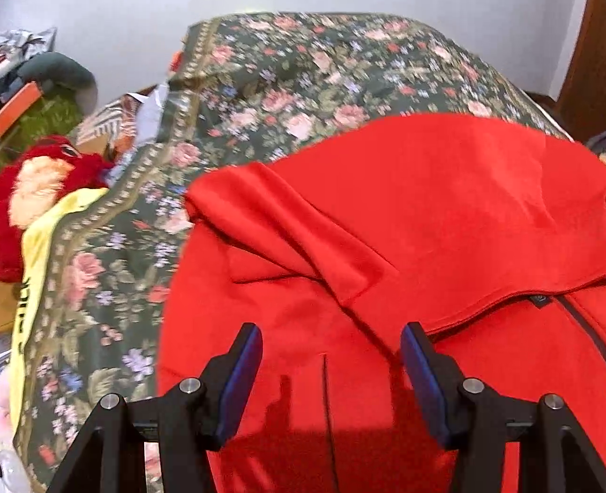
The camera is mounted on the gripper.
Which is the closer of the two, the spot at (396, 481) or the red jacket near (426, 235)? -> spot at (396, 481)
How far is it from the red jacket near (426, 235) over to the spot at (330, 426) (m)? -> 0.143
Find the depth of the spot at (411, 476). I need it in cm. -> 10.9
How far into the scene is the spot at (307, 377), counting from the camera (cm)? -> 16.7
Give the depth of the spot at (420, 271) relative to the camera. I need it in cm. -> 17.3
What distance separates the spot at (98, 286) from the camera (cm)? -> 20.3
